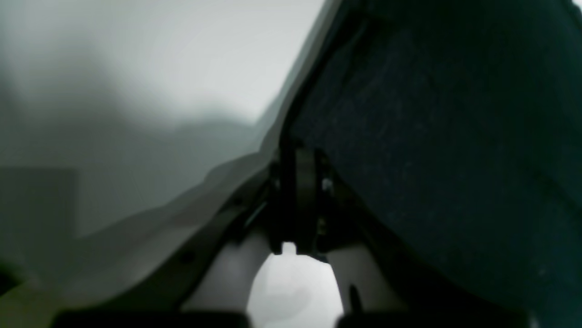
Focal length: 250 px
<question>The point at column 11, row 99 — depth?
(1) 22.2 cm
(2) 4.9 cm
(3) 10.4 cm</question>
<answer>3</answer>
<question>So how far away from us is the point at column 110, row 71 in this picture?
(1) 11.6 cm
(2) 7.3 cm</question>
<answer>1</answer>
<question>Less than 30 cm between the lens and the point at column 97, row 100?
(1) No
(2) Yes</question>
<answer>2</answer>
